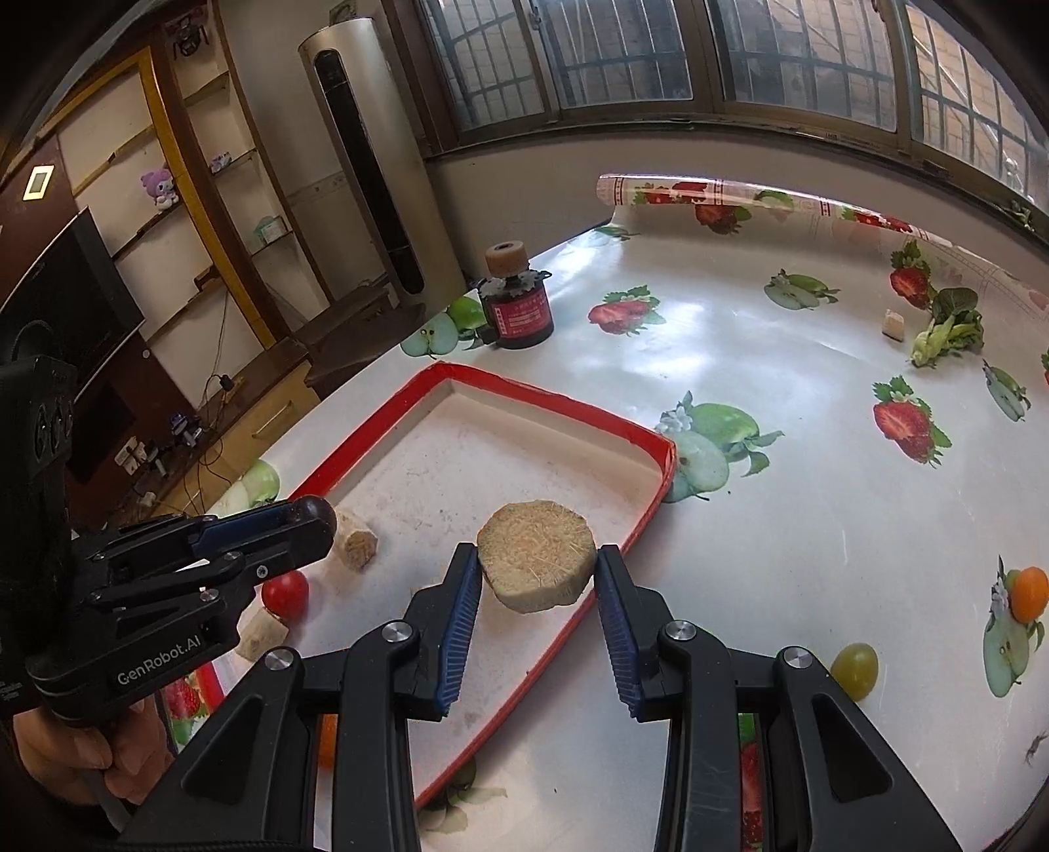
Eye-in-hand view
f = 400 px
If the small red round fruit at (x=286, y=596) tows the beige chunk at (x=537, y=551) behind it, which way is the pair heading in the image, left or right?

Left

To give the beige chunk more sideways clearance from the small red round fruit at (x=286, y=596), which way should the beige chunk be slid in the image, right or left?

Right

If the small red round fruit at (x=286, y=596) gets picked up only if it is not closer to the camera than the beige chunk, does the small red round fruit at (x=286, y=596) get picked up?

Yes

